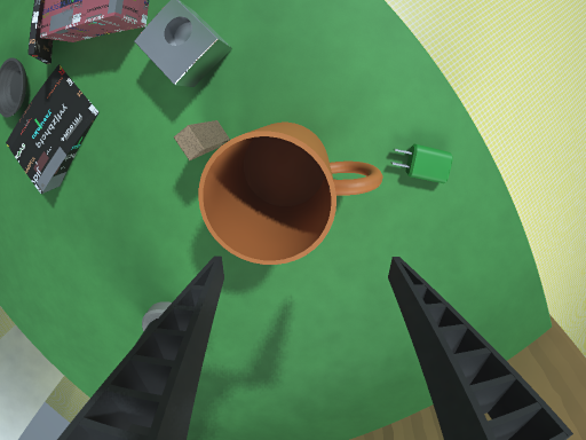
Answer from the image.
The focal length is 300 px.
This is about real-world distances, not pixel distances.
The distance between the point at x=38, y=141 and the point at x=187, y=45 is 23.4 centimeters.
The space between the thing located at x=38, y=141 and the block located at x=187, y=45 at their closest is 9.8 centimeters.
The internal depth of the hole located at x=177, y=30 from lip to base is 1.9 centimeters.
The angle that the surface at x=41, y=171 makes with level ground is 17 deg.
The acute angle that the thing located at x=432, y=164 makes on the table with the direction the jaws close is 7 deg.
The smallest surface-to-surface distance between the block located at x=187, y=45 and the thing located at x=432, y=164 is 17.5 centimeters.
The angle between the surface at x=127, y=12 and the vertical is 0 deg.
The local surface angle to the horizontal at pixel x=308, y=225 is 90 deg.
